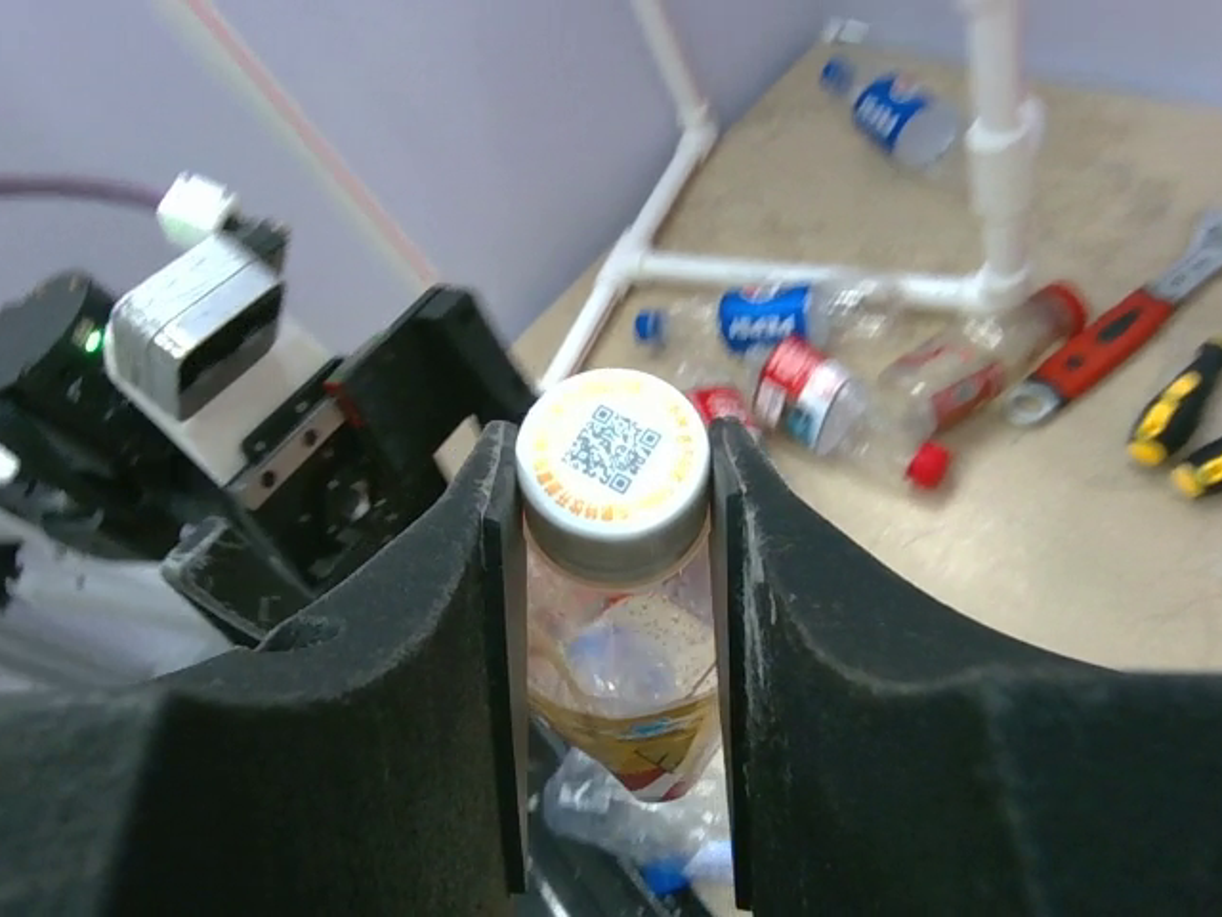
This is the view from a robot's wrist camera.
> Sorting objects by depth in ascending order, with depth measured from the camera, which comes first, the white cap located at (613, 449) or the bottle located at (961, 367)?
the white cap
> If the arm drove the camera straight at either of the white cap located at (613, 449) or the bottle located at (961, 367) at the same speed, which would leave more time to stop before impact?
the bottle
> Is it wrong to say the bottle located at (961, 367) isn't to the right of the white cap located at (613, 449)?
yes
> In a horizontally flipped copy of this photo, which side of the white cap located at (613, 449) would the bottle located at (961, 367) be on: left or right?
left
